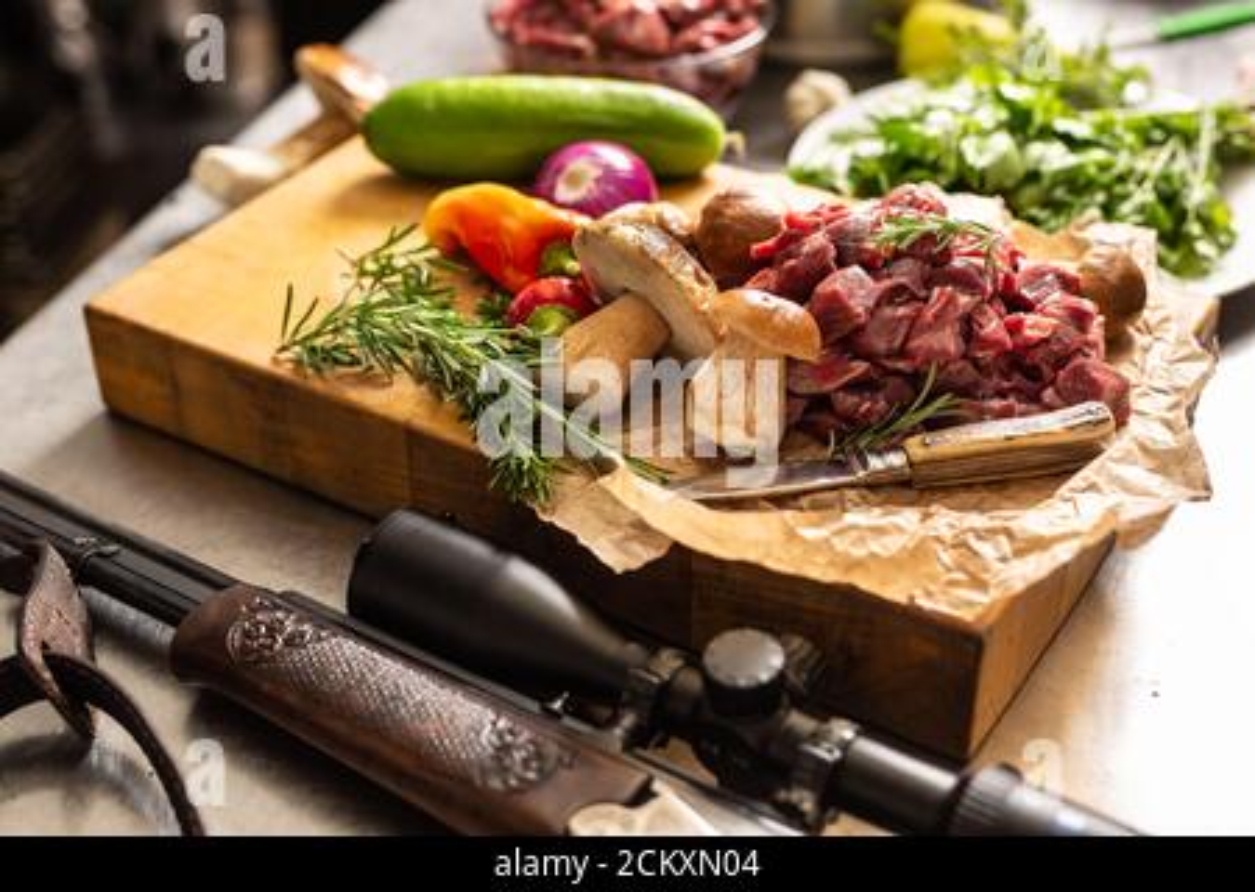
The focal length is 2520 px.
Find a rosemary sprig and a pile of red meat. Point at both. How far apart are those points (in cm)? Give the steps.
Rosemary sprig: pixel (442, 358), depth ≈ 113.6 cm
Pile of red meat: pixel (930, 321), depth ≈ 109.3 cm
Difference in the image plane ≈ 21.6 cm
Depth difference = 113.6 − 109.3 = 4.3 cm
Straight-line distance = √(difference in the image plane² + depth difference²) = √(21.6² + 4.3²) = 22.0 cm
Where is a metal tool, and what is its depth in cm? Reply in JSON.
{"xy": [930, 458], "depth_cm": 107.7}
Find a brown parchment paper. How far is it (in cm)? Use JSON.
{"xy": [952, 519], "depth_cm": 106.4}
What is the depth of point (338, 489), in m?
1.20
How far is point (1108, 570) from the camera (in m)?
1.16
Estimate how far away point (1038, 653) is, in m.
1.10
